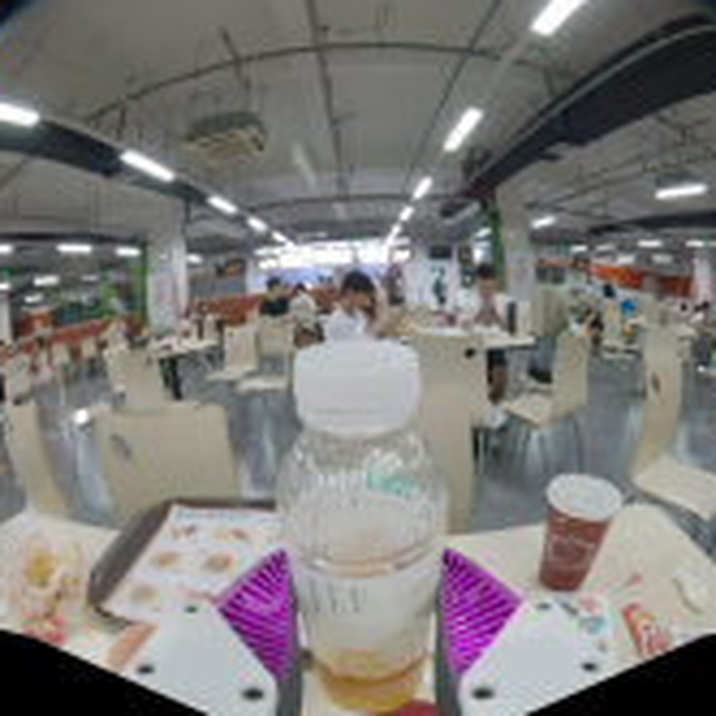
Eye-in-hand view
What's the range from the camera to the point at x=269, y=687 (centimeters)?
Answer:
5.5 centimeters
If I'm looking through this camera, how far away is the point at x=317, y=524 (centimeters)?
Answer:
9.2 centimeters
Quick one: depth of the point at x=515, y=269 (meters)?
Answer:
6.840 meters
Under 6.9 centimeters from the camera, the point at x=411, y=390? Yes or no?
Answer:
no
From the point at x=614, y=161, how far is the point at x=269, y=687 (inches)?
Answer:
277.4 inches
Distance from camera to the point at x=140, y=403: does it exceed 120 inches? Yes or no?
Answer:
no
